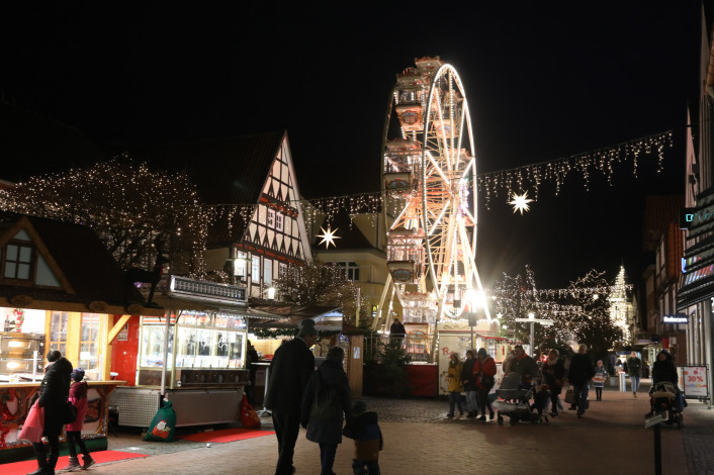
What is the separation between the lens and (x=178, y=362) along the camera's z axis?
1564 centimetres

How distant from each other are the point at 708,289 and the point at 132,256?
2314cm

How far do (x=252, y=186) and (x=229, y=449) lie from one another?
30551 mm

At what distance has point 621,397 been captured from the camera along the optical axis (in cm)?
3011

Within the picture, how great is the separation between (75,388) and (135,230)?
19.3 metres

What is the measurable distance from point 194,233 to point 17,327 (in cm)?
1763

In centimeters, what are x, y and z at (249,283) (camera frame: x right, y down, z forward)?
(-551, 236, 4145)

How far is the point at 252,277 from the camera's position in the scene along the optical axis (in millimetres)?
41951

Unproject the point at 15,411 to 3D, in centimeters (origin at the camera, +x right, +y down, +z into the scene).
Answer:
(-493, 252, 1171)

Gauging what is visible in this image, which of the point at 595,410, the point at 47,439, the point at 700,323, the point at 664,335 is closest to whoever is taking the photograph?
the point at 47,439

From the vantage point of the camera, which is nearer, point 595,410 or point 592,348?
point 595,410

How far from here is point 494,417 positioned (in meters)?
19.8

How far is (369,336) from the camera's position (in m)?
31.0

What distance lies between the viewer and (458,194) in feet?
127

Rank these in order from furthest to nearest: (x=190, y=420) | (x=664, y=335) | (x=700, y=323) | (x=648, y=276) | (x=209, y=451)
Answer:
1. (x=648, y=276)
2. (x=664, y=335)
3. (x=700, y=323)
4. (x=190, y=420)
5. (x=209, y=451)

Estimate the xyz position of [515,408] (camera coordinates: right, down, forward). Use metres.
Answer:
(3.43, 3.72, 17.54)

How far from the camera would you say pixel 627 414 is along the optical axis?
68.7 ft

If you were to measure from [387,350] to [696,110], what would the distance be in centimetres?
1374

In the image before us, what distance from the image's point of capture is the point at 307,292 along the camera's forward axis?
43.9m

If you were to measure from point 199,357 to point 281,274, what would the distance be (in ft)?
91.8

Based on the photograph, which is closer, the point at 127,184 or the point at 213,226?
the point at 127,184

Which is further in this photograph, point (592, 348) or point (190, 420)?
point (592, 348)

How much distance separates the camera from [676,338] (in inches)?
2059
